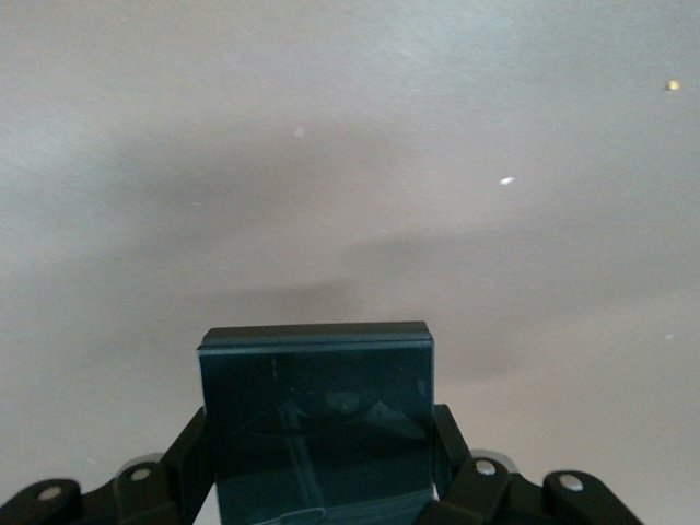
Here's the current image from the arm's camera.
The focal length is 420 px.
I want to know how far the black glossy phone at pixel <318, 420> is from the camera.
It's 133 millimeters away.
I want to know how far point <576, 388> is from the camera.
It's 242 millimeters away.
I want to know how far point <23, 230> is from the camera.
It's 195 millimeters away.
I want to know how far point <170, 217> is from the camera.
It's 196 millimeters away.
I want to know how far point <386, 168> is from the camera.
It's 195 millimeters away.
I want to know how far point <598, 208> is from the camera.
It's 206 millimeters away.
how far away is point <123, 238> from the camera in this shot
Roughly 199 millimeters.
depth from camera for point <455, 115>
I'd say 188 millimeters.
